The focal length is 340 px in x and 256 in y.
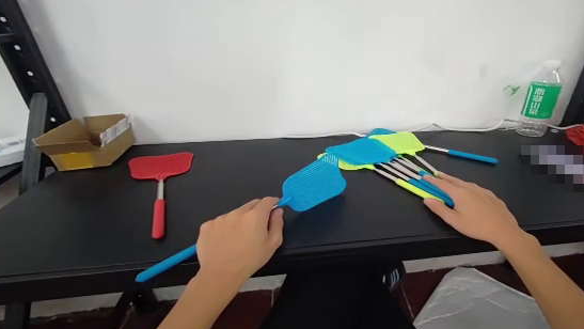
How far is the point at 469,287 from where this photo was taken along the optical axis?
1130 millimetres

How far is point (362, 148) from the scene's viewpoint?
67.1 centimetres

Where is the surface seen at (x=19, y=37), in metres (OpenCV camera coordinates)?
(-0.446, -0.283, 0.617)

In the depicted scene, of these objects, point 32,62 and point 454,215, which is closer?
point 454,215

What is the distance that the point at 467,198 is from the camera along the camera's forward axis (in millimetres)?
455

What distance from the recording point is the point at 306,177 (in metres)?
0.50

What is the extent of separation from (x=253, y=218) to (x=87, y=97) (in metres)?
0.56

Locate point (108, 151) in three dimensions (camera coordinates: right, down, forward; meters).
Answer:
(-0.326, -0.037, 0.692)

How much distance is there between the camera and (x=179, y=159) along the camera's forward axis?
69.2 centimetres

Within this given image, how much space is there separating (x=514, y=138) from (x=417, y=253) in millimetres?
502

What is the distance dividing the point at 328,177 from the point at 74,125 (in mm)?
552

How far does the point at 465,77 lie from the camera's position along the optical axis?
0.70 m

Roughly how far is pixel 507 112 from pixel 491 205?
458 mm

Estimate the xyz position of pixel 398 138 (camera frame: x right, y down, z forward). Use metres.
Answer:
(0.227, -0.072, 0.698)

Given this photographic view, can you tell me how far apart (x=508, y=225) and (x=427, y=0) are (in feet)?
1.91

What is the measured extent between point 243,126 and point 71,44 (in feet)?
1.20

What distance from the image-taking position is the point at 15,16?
24.38 inches

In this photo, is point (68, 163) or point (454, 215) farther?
point (68, 163)

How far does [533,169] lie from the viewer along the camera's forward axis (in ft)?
2.15

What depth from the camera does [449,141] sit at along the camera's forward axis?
79.3cm
